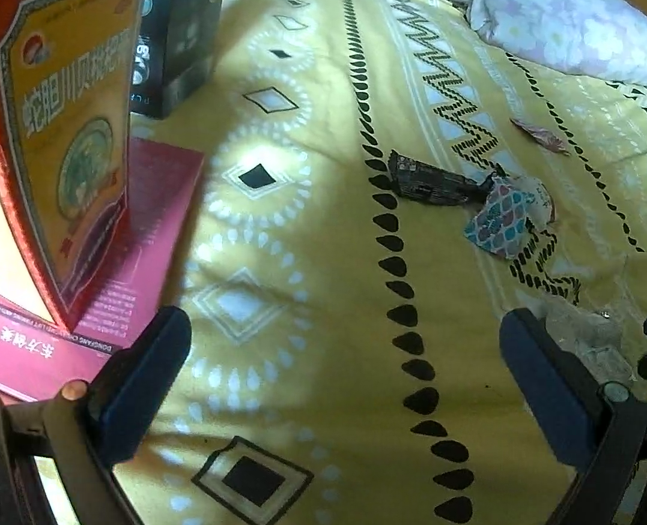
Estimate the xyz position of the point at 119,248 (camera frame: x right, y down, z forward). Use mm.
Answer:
(-104, -4, 167)

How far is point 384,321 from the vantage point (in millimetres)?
203

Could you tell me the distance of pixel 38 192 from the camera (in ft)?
0.272

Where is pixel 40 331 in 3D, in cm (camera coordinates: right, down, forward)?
(-12.4, 3.5, 12.6)

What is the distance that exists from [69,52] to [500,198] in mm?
284

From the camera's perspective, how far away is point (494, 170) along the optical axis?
32.6 centimetres

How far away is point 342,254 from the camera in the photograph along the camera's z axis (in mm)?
223

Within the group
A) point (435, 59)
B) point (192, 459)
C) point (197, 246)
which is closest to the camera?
point (192, 459)

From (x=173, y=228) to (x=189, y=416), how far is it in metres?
0.097

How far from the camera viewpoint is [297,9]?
43.9 cm

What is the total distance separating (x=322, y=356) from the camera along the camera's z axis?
0.181 meters

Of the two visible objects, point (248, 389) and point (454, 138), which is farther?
point (454, 138)

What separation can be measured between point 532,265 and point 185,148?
10.62 inches

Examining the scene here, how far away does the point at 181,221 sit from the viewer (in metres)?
0.192

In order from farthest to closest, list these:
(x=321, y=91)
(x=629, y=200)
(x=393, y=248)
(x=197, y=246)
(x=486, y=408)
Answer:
(x=629, y=200) > (x=321, y=91) > (x=393, y=248) > (x=197, y=246) > (x=486, y=408)

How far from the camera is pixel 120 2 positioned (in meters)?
0.078

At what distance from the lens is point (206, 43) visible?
25.9cm

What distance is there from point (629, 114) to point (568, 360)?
2.517 ft

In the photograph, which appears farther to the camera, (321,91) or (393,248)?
(321,91)

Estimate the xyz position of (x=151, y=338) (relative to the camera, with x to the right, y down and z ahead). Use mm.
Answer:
(-45, 21, 89)

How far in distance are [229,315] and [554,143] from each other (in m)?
0.432

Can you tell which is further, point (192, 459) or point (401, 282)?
point (401, 282)

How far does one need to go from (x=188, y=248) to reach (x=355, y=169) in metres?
0.139
